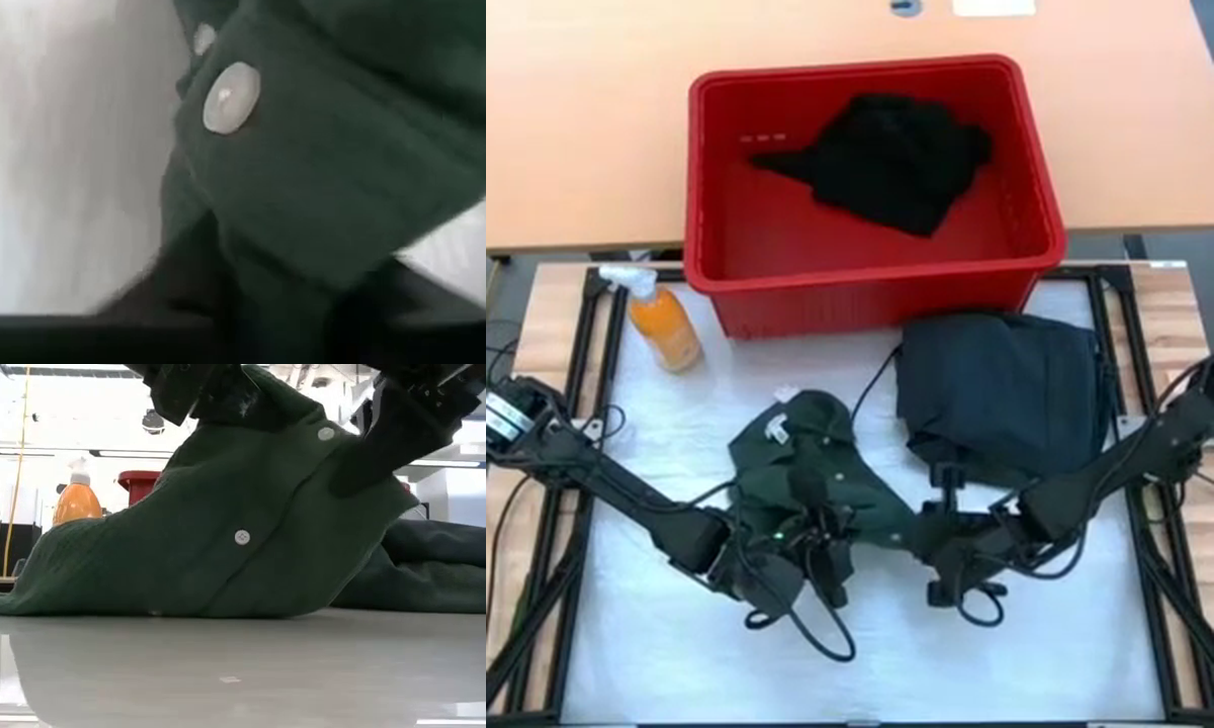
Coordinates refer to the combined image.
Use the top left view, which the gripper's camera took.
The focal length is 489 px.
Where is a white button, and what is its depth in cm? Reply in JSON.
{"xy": [231, 101], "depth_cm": 8.3}
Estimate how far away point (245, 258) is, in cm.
7.4
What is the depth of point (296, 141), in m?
0.07
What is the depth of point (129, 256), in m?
0.20
